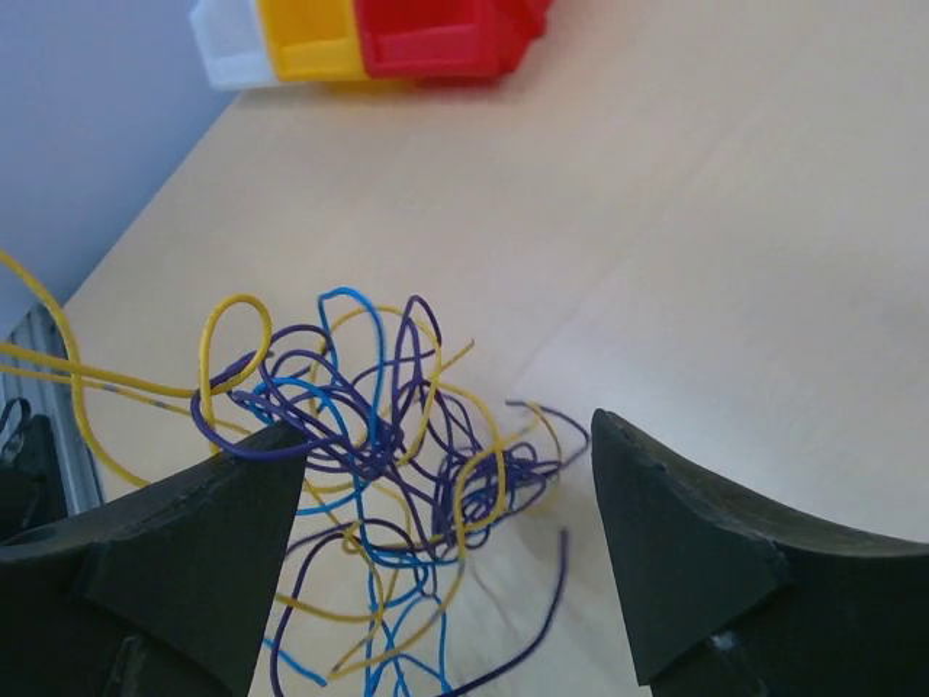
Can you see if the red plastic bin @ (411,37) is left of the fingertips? Yes.
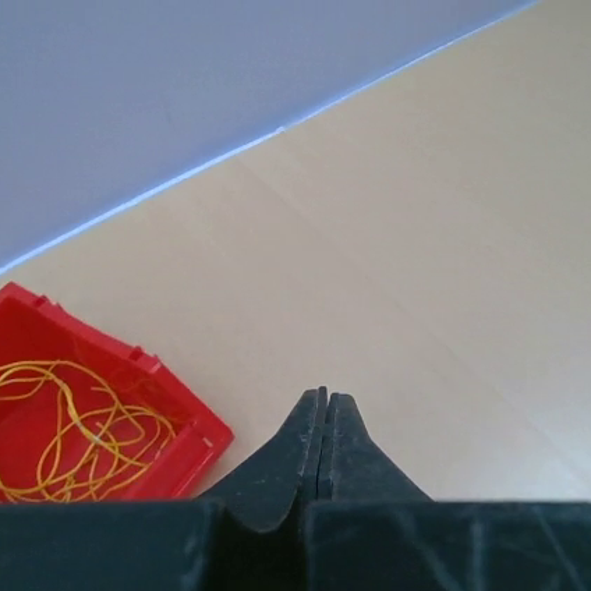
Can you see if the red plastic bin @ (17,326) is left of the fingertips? Yes.
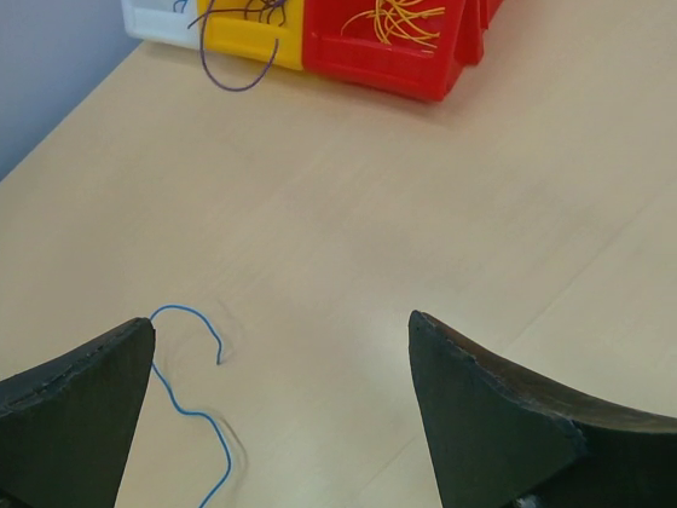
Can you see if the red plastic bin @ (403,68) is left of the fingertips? No.
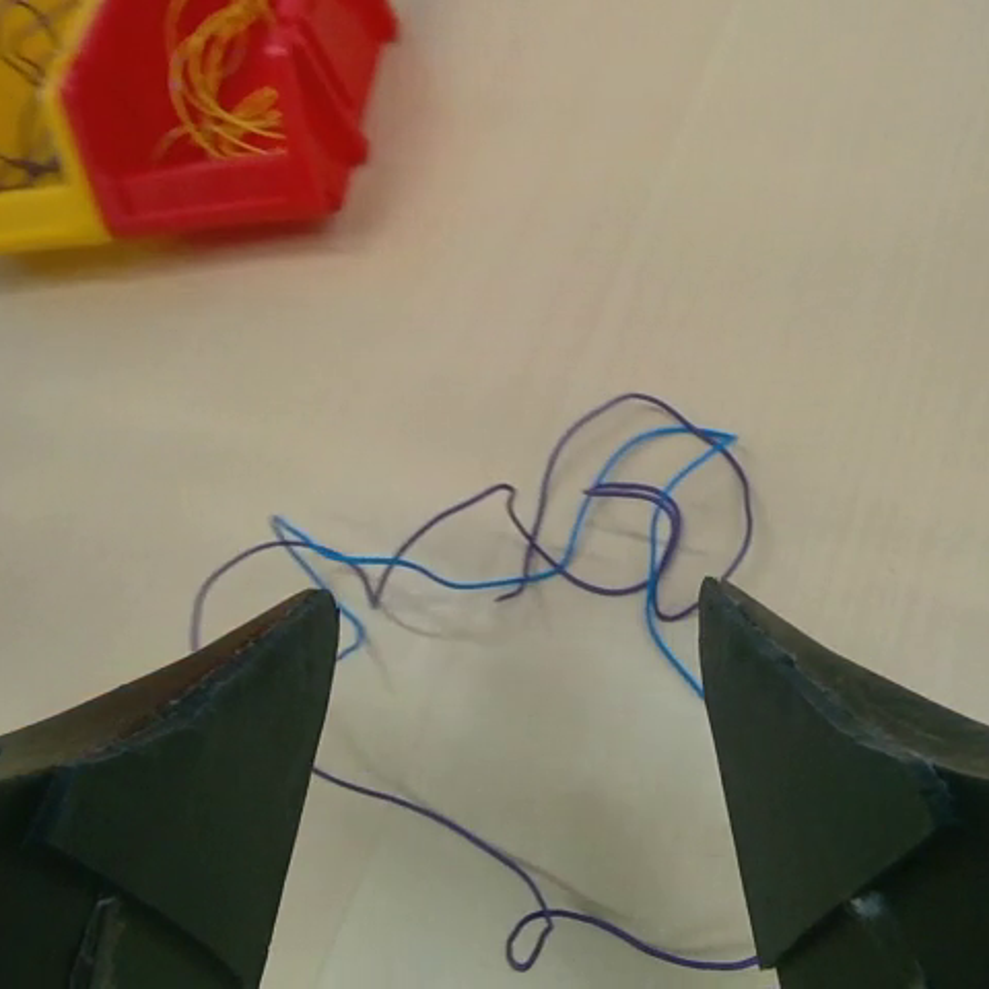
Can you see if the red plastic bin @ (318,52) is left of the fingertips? Yes.
